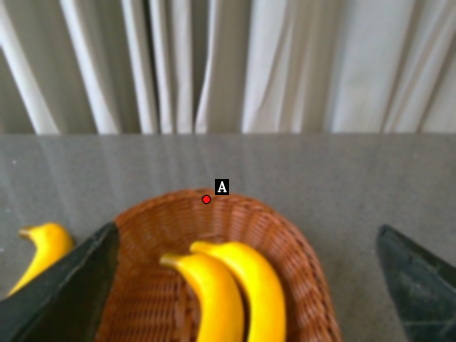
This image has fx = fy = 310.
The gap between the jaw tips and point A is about 0.284 metres.
